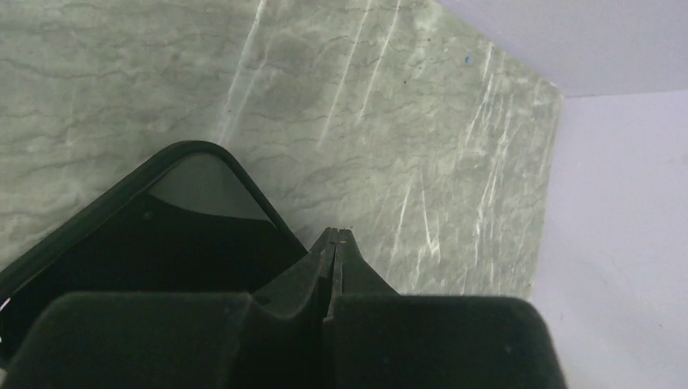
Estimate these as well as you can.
> Let me know the depth of the point at column 138, row 123.
A) 10 cm
B) 15 cm
A)
> Say which is more distant from the camera: the point at column 221, row 261 or the point at column 42, row 211.
A) the point at column 221, row 261
B) the point at column 42, row 211
A)
> For this image, determine the depth of the point at column 598, row 29.
A) 8 cm
B) 22 cm
C) 5 cm
D) 14 cm
B)
> Say which is nearer to the lens: the point at column 26, row 229 or the point at column 385, row 20.
A) the point at column 385, row 20
B) the point at column 26, row 229
B)
> The point at column 606, row 289 is how far from the camera?
A) 123 cm
B) 228 cm
C) 36 cm
D) 66 cm
C)
> Estimate the true distance between the point at column 42, row 211 and the point at column 385, row 20.
A) 15 cm
B) 29 cm
A)
> How far off is the point at column 598, row 29 from the point at column 606, row 289?
A) 27 cm
B) 53 cm
A)
